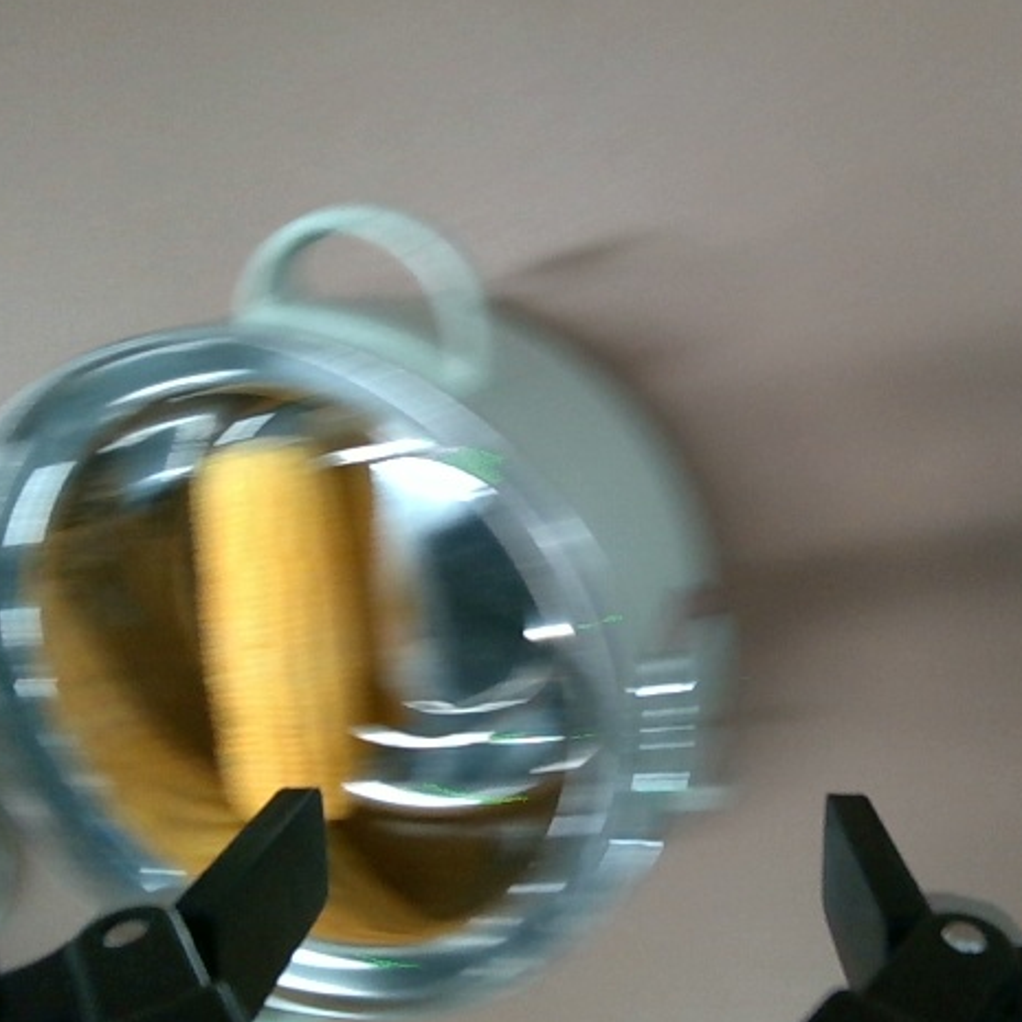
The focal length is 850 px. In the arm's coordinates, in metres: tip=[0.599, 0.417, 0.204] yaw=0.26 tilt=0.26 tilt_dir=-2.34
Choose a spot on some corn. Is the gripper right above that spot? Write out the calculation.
Corn: at (278, 543)
Spot straight below the gripper: (714, 528)
Gap right in the image ≈ -0.113 m
Gap up in the image ≈ 0.027 m
Image right, in the arm's axes = (cos(yaw), sin(yaw)) = (cos(0.26), sin(0.26)) = (0.966, 0.257)
Image up, in the arm's axes = (-sin(yaw), cos(yaw)) = (-0.257, 0.966)
Move = gap right × image right + gap up × image up = -0.113 × (0.966, 0.257) + 0.027 × (-0.257, 0.966) = (-0.116, -0.003) m
Goal = tip + move = (0.599, 0.417) + (-0.116, -0.003) = (0.483, 0.414) m
Length of the move = √((-0.116)² + (-0.003)²) = 0.116 m
Lined up (within 0.02 m)? 0.116 ≥ 0.02, so no
